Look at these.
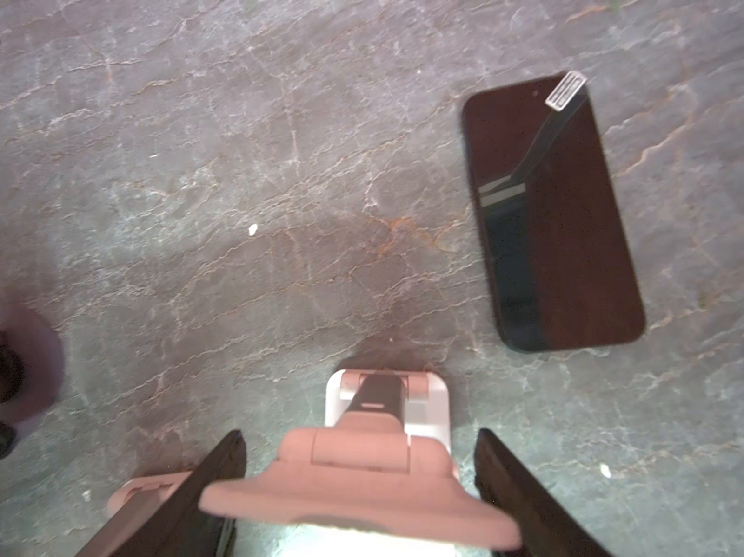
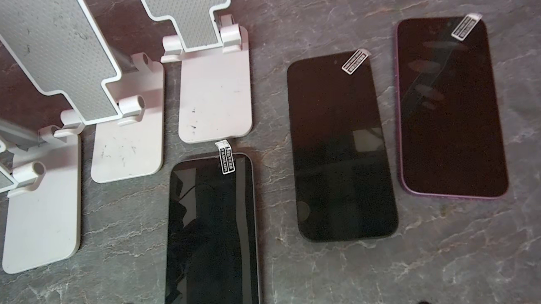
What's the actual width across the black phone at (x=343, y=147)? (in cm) 7.2 cm
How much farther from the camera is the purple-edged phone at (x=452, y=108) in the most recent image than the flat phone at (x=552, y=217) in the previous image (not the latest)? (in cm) 3.9 cm
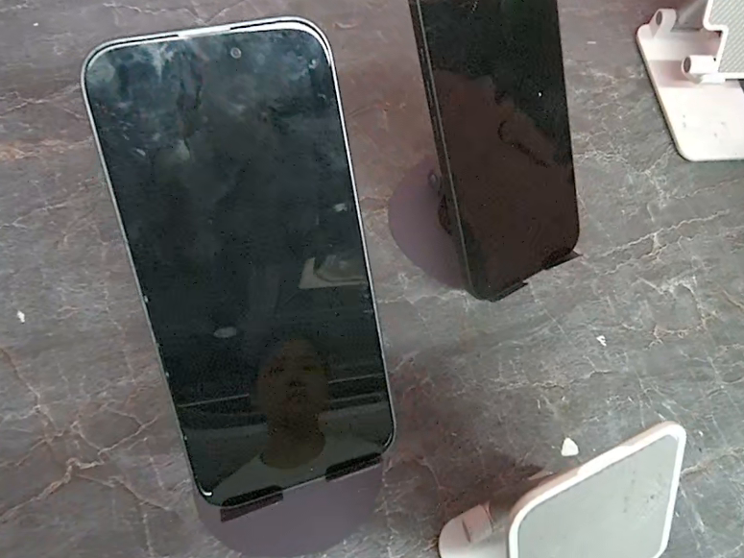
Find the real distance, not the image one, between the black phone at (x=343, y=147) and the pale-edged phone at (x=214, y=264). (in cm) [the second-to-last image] 12.8 cm
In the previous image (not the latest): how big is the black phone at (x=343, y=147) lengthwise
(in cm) 14.6 cm
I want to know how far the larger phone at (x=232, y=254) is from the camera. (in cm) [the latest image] 20.4 cm
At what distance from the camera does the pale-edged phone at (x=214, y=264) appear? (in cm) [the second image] 20.5 cm
